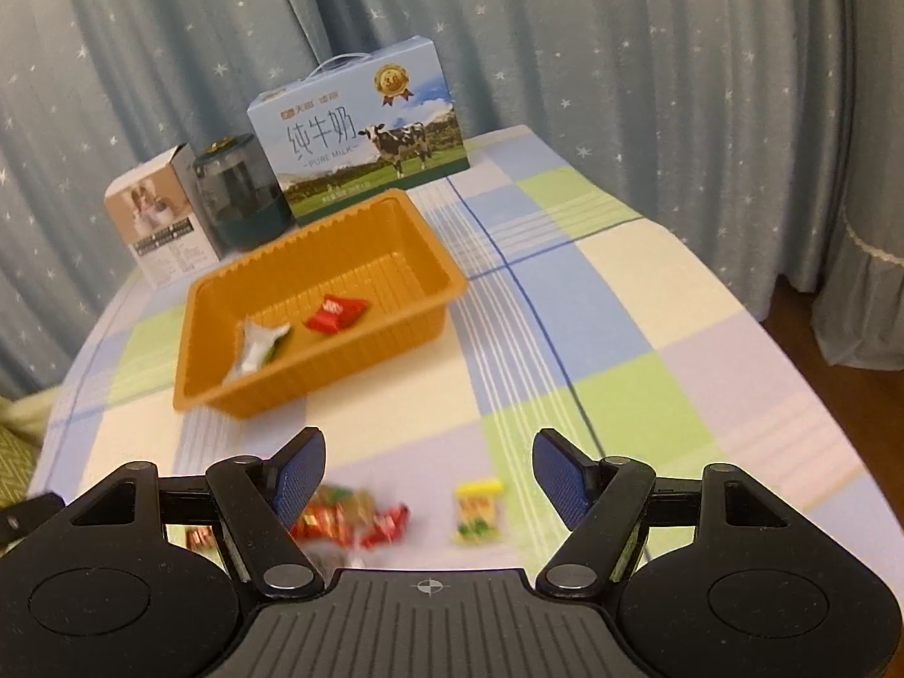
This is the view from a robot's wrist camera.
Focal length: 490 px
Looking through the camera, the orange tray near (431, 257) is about 0.431 m away.
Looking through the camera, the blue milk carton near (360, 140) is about 0.642 m away.
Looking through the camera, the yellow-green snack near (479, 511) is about 0.287 m away.
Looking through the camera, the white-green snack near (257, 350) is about 0.458 m away.
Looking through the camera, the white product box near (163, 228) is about 0.651 m away.
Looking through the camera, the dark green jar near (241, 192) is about 0.647 m away.
